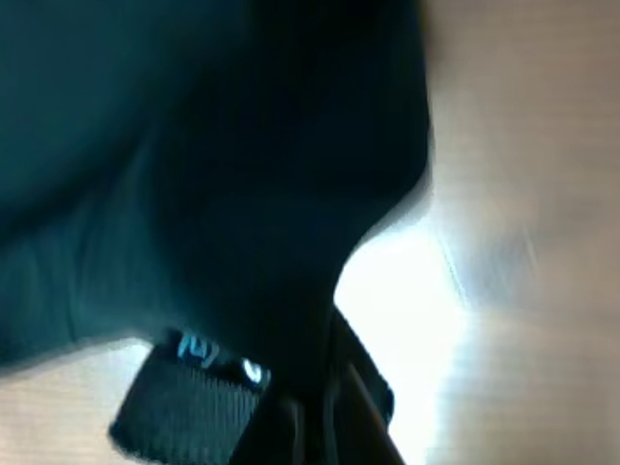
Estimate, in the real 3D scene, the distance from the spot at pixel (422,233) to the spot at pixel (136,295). 13.3 cm
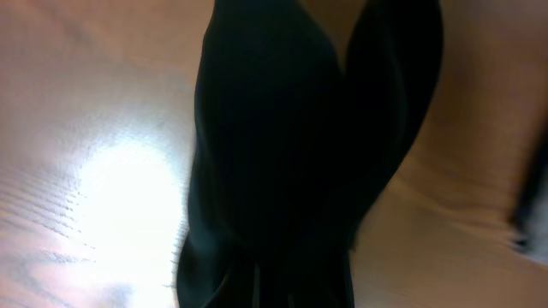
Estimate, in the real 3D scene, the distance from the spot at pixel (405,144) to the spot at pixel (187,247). 25.6 cm
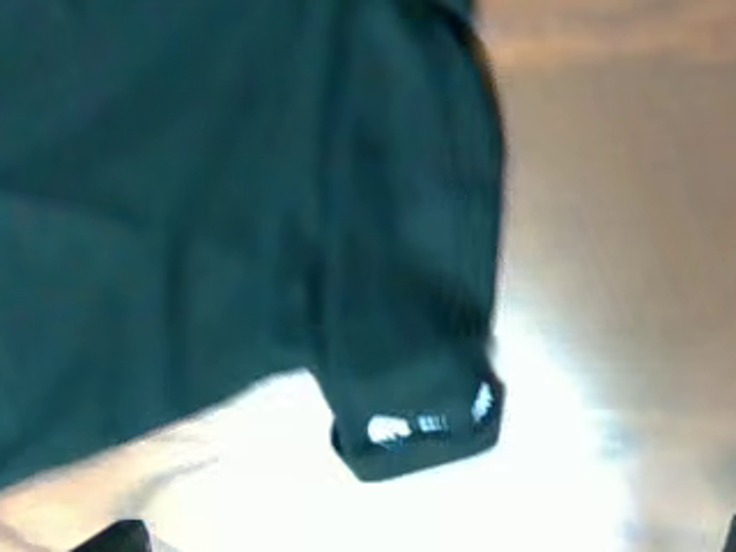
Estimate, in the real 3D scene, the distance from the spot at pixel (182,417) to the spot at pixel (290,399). 6.3 cm
